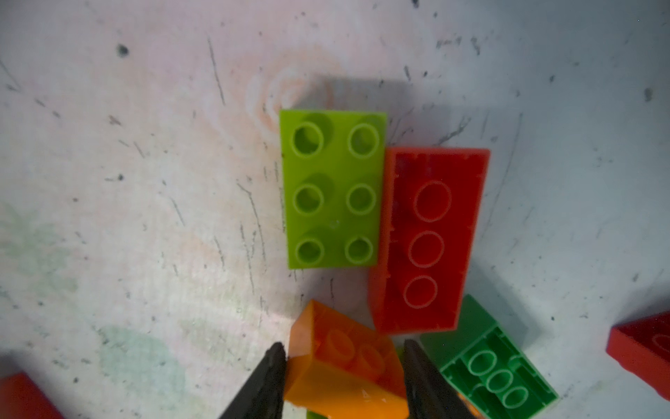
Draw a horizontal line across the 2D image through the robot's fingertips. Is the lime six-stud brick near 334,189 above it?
Yep
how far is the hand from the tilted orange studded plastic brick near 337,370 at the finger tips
14mm
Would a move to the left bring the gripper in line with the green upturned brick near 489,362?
Nope
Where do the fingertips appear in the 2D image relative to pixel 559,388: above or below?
Above
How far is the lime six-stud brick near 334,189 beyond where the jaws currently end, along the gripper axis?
7mm
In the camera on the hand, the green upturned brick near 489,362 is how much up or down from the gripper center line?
Down: 12mm
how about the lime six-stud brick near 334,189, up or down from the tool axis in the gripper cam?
Up
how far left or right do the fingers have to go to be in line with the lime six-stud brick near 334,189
Left: 2mm
